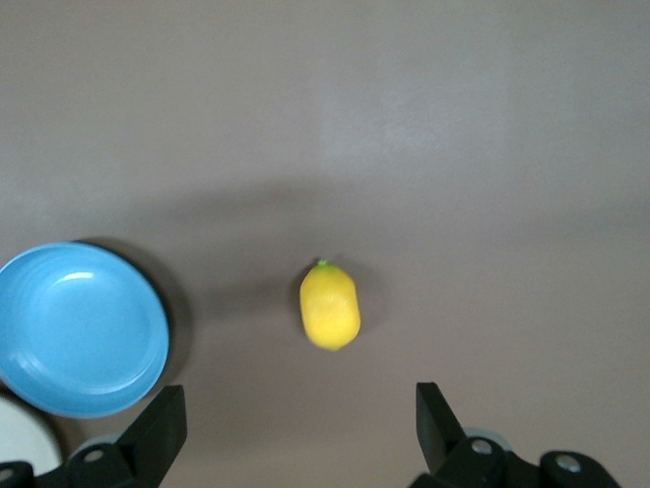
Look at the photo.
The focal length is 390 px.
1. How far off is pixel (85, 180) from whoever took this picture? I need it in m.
0.413 meters or so.
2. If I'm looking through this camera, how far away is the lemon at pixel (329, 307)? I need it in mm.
Roughly 379 millimeters from the viewpoint.
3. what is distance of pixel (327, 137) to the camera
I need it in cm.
Around 40.5 centimeters.
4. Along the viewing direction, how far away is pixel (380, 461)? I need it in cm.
It's roughly 47.8 centimeters from the lens.
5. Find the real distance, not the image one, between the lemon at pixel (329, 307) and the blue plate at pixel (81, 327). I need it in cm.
Estimated: 28.5 centimeters.
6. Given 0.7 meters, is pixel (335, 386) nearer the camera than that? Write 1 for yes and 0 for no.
1
